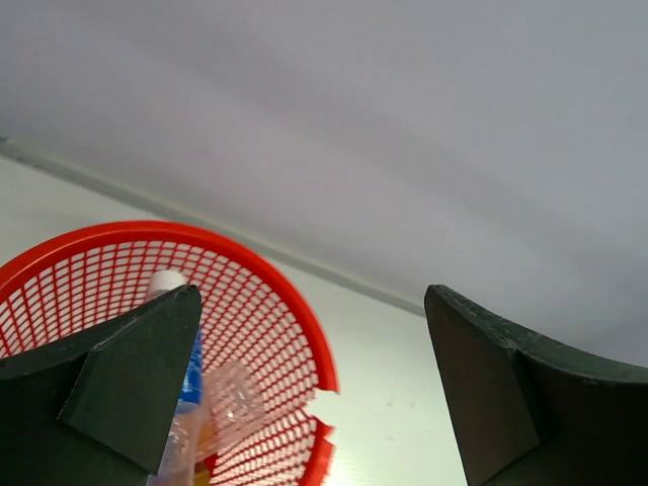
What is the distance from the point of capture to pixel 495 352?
3.43 inches

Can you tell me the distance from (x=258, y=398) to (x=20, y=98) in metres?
0.496

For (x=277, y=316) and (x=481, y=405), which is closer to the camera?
(x=481, y=405)

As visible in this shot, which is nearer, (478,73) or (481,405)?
(481,405)

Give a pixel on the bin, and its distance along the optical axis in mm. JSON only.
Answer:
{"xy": [286, 286], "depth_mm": 354}

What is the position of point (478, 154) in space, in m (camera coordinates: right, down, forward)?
(0.211, -0.131, 0.549)

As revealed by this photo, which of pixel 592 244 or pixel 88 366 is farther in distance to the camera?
pixel 592 244

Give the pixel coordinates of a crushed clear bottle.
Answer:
(231, 400)

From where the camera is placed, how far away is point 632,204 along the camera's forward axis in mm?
601

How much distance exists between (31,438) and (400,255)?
2.176 feet

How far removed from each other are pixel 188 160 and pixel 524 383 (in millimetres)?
574

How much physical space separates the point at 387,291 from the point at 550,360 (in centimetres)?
70.0

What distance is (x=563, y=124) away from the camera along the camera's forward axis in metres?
0.511

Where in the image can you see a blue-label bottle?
(192, 367)

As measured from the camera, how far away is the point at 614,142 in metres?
0.526

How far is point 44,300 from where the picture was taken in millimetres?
292

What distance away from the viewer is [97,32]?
0.448 meters

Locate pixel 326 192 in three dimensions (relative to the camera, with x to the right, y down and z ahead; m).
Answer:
(-0.001, -0.086, 0.608)

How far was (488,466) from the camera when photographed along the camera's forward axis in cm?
9.2

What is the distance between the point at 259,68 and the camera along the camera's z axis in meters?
0.474
